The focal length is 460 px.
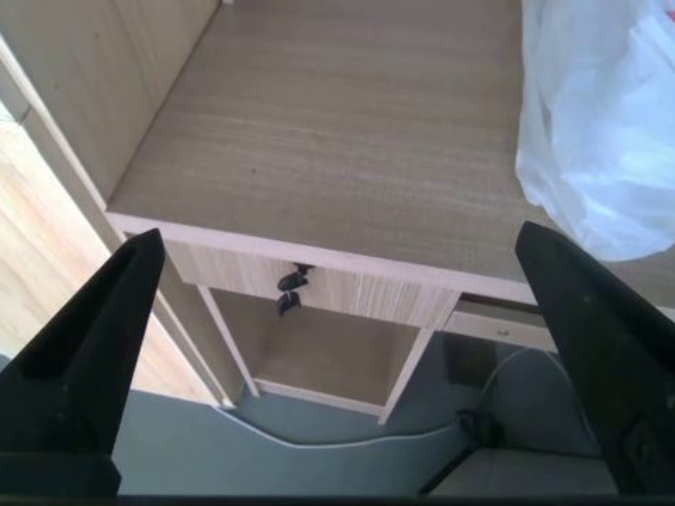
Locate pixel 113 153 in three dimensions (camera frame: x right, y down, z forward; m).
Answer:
(-0.194, -0.086, 0.378)

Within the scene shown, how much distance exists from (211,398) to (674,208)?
2.538ft

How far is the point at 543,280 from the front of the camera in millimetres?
120

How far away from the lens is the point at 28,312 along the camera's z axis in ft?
1.98

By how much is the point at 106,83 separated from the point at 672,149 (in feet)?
1.31

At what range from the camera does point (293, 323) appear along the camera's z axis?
95.3cm

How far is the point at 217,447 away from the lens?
0.94 m

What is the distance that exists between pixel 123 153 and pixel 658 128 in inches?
15.70

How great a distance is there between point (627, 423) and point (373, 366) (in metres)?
0.85

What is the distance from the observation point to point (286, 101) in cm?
45.9

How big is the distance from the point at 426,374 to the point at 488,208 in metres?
0.71

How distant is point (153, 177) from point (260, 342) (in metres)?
0.55

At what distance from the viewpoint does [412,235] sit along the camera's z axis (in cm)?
37.9

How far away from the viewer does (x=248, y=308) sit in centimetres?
75.0

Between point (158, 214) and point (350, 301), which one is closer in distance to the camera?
point (158, 214)

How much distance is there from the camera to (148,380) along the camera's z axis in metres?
0.82

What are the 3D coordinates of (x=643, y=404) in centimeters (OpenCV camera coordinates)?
(5.4, 2.7, 8.5)

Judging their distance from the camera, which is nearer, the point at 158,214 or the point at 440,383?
the point at 158,214

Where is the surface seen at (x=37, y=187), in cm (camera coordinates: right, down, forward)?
(-23.7, -5.2, 33.8)

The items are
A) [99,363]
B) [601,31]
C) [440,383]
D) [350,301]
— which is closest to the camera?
[99,363]

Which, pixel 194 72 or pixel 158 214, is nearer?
pixel 158 214

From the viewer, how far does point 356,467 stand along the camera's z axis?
0.93 metres

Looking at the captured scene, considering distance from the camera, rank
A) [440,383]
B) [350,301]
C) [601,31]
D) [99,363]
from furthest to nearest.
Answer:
[440,383], [350,301], [601,31], [99,363]
